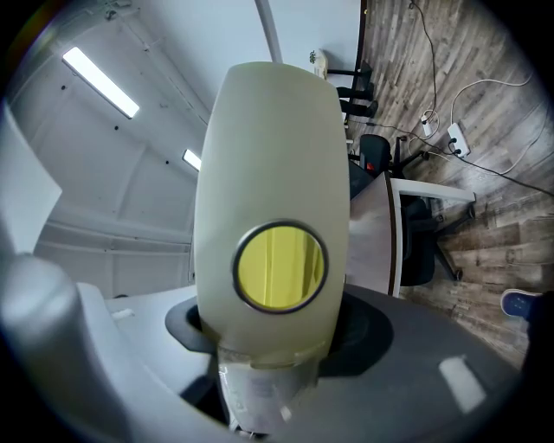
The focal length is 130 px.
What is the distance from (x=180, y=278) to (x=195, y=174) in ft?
7.818

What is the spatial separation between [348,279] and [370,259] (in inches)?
14.24

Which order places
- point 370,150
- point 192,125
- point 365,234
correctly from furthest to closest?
point 192,125 > point 370,150 > point 365,234

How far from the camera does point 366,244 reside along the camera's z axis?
2.051 ft

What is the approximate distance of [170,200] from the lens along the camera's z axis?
7.063 feet

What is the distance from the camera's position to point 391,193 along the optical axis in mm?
440

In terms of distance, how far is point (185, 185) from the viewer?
2471 millimetres

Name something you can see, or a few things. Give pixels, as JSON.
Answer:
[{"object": "board", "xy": [272, 174]}, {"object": "round yellow disc", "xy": [280, 266]}]

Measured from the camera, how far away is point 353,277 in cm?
74.2

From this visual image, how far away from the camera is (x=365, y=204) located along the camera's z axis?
651 millimetres

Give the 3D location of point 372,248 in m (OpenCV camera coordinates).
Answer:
(0.469, 0.152, 0.555)

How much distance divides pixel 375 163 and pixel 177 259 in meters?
3.671

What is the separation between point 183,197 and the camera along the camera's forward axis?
2.462m

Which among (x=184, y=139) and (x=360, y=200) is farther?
(x=184, y=139)

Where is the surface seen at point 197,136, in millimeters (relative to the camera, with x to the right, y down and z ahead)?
(-1803, -1849, 2406)

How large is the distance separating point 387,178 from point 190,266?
111.49 inches

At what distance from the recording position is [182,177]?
7.713 ft

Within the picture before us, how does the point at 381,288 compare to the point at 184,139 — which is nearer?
the point at 381,288
